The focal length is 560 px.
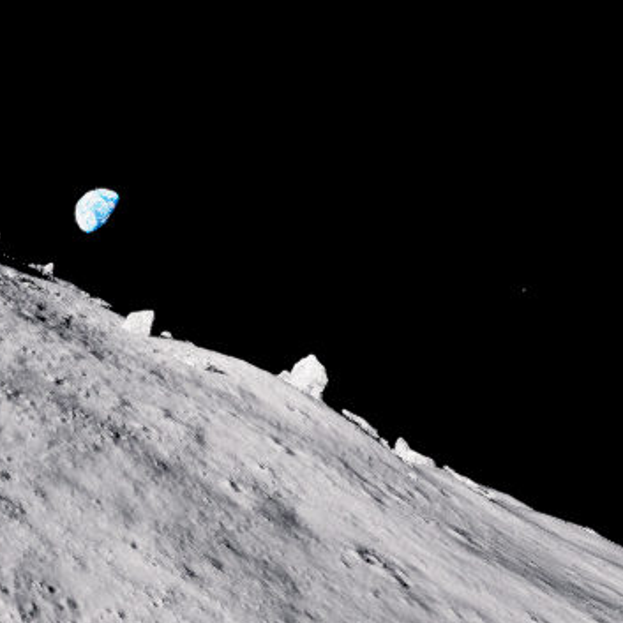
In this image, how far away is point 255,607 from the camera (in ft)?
34.9

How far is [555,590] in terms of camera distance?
73.6 feet

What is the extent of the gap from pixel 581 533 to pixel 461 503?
2440 cm

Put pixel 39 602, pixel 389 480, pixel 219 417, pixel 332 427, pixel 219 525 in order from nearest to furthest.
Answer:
pixel 39 602
pixel 219 525
pixel 219 417
pixel 389 480
pixel 332 427

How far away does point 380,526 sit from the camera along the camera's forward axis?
66.9 ft

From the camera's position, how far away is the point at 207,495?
623 inches

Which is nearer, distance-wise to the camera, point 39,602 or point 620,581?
point 39,602

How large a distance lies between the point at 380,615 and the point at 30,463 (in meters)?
9.01

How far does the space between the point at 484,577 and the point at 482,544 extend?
6325 mm

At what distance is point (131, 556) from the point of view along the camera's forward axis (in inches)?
416

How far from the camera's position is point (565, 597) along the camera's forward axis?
21.9m

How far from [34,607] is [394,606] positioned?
8896mm

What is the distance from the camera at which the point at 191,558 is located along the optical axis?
11548mm

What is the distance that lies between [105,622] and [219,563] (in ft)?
12.7

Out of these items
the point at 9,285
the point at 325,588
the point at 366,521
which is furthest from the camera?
the point at 9,285

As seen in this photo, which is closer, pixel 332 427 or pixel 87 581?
pixel 87 581

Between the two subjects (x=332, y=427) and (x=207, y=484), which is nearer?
(x=207, y=484)

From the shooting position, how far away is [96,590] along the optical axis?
29.5 ft

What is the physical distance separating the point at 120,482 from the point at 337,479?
13384 mm

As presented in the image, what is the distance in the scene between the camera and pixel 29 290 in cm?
4413

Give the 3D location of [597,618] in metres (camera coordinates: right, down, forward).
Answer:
(10.40, 11.35, 20.65)

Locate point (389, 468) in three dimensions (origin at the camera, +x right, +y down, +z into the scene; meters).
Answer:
(4.62, 9.71, 34.02)

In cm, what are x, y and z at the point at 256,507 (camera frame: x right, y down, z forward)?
(-168, 599, 1655)
